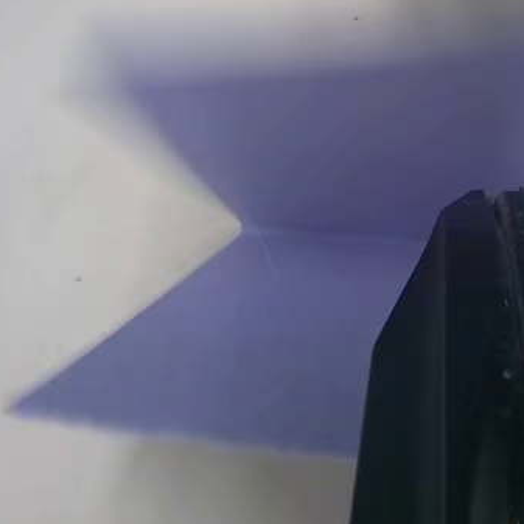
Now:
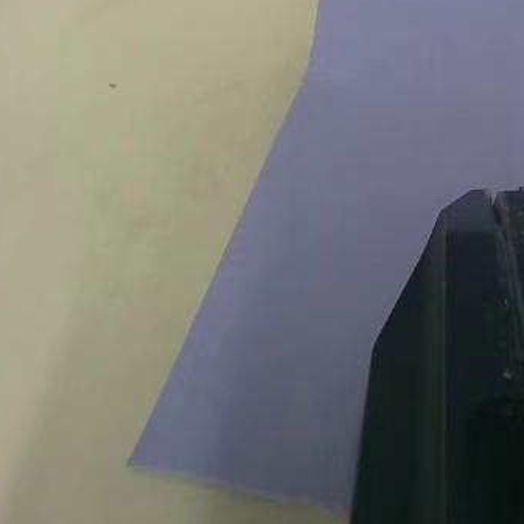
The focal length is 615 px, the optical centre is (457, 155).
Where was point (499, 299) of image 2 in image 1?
on the gripper
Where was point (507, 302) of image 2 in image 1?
on the gripper
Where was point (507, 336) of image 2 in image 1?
on the gripper
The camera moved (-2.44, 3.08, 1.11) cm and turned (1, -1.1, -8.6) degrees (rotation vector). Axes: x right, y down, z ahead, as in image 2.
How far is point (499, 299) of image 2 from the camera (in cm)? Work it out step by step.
In image 1: it moves with the camera, so can't triangulate
Estimated depth ≈ 6.3 cm
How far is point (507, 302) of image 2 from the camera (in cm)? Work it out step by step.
In image 1: it moves with the camera, so can't triangulate
Estimated depth ≈ 6.2 cm
